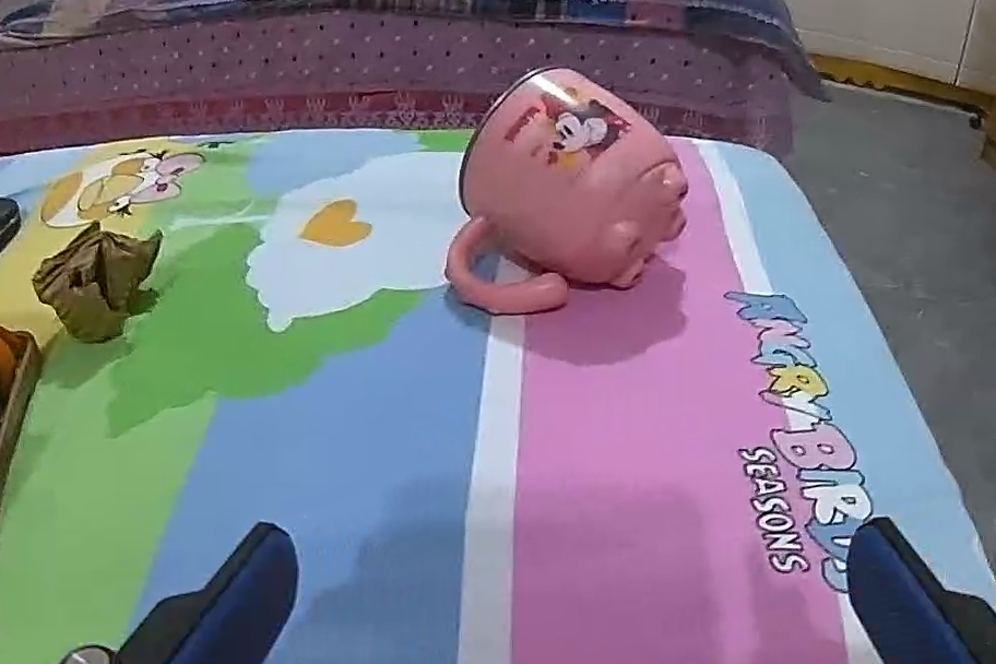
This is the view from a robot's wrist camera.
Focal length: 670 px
How far would I have to move to get from the crumpled brown paper wad near (98, 274) to the pink mug near (579, 191) in a straight line? Give it in centimetres.
Between the crumpled brown paper wad and the pink mug, the distance is 19.6 cm.
Give me the width of the pink mug, please. Give it in centimetres.
The pink mug is roughly 8.7 cm across.
